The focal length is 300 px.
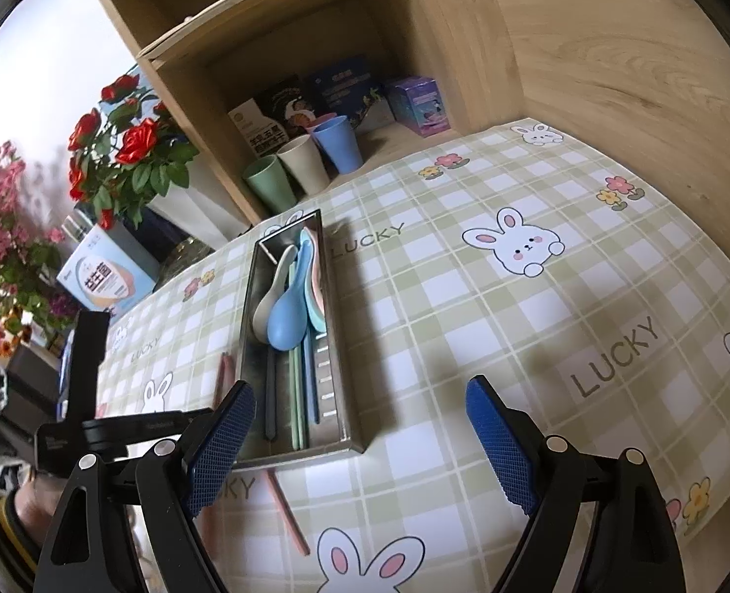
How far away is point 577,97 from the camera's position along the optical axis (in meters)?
0.29

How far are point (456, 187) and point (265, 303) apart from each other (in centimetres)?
26.9

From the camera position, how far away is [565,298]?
0.21 metres

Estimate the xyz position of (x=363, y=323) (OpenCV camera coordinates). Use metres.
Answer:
(-0.002, 0.024, 0.271)

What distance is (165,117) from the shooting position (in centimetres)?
40.2

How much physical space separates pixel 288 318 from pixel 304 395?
0.07 metres

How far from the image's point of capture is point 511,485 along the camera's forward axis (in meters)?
0.07

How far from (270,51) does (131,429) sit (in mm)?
795

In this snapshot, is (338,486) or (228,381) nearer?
(338,486)

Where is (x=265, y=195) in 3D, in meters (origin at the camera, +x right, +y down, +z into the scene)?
(-0.177, -0.182, 0.505)

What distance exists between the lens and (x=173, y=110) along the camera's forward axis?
0.33m

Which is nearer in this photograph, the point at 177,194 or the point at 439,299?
the point at 439,299

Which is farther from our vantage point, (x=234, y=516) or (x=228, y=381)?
(x=228, y=381)

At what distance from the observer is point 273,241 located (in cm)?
37.6

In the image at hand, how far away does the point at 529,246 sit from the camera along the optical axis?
0.832 feet

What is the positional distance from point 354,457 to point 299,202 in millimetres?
480

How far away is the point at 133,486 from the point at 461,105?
23.24 inches

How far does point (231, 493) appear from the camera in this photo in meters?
0.20

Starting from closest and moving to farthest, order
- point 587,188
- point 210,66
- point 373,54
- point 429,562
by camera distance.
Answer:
point 429,562, point 587,188, point 210,66, point 373,54

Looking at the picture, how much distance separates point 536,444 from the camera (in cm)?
7.0

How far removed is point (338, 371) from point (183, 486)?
0.477 ft

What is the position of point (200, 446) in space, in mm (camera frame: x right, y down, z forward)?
(-47, 43, 70)

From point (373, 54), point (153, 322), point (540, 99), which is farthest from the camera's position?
point (373, 54)
